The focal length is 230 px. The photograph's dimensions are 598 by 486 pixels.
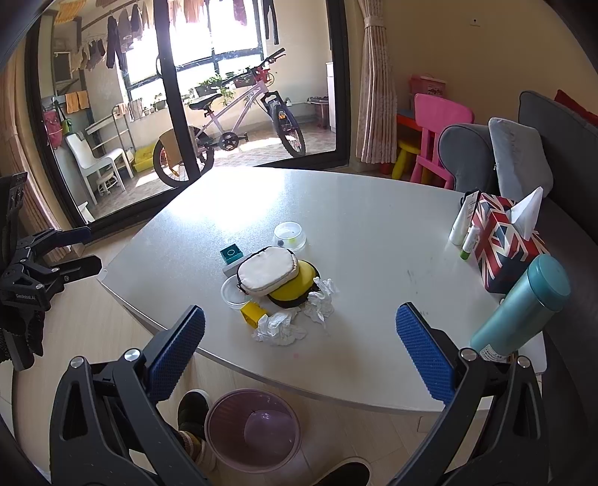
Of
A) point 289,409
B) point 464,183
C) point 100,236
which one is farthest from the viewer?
point 100,236

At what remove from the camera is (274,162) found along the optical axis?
1.541 meters

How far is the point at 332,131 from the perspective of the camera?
2390mm

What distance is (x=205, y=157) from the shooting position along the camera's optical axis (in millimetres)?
1548

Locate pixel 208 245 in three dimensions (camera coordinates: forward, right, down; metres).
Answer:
(0.438, -0.181, 0.006)

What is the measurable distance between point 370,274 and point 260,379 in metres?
0.225

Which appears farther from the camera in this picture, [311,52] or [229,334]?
[311,52]

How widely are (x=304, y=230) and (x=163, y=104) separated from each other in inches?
119.40

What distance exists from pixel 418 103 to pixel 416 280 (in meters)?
1.088

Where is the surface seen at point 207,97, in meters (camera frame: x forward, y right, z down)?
(1.360, -0.678, -1.077)

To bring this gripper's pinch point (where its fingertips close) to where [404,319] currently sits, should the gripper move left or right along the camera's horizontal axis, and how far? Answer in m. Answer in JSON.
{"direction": "right", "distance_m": 0.051}

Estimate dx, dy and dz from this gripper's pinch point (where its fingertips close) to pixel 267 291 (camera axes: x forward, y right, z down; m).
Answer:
(0.165, -0.042, 0.028)

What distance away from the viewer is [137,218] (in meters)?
1.381

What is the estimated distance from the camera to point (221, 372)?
25.64 inches

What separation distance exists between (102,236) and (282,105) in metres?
1.736

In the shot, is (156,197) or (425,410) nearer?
(425,410)

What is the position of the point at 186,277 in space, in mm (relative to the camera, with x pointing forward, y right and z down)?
(378, -202, 63)

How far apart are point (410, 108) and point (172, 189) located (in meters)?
1.792

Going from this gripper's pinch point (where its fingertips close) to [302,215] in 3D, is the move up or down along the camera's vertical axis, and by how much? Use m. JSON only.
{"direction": "up", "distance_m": 0.093}

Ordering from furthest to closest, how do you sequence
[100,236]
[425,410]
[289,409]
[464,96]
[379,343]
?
[100,236]
[464,96]
[289,409]
[379,343]
[425,410]

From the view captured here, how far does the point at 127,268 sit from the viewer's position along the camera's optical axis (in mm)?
406

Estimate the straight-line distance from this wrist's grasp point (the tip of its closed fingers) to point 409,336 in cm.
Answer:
6.3

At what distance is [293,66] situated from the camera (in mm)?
2172

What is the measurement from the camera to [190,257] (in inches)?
16.47

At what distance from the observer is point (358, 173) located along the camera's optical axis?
63.02 inches

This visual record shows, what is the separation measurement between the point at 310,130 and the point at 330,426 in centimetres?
271.0

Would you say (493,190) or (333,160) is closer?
(493,190)
